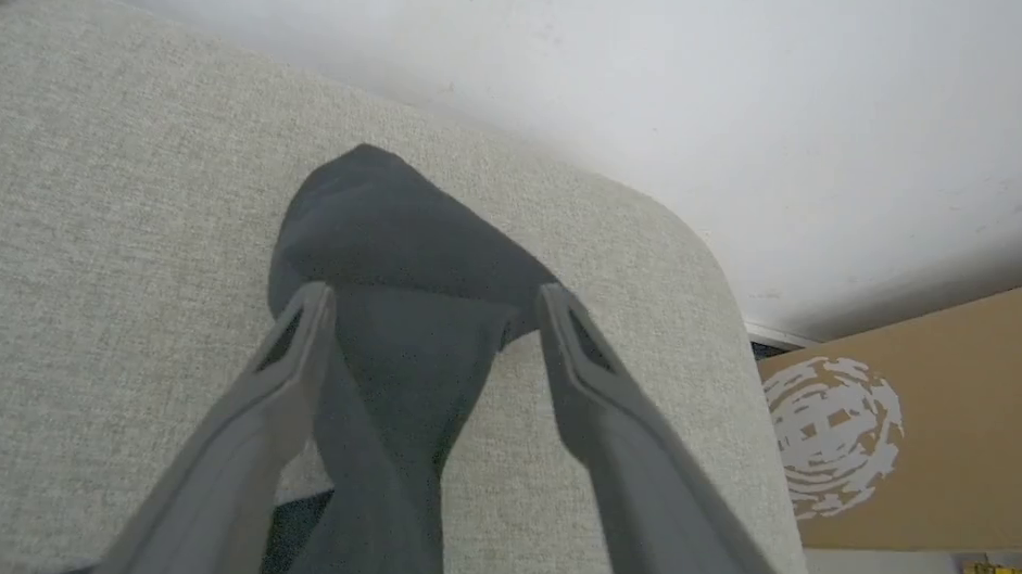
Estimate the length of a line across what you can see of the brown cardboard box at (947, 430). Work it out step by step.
Physical size ≈ 25.3 cm
Edges: (946, 310), (948, 551)
Size in pixels = √((948 - 946)² + (551 - 310)²) = 241 px
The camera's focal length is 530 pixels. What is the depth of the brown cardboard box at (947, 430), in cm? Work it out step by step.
Distance = focal length × physical size / size in pixels = 530 × 25.3 / 241 = 55.6 cm
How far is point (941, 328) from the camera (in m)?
0.565
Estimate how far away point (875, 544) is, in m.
0.590
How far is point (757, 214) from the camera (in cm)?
49.4
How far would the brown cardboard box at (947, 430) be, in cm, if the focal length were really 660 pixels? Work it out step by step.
Distance = focal length × physical size / size in pixels = 660 × 25.3 / 241 = 69.3 cm
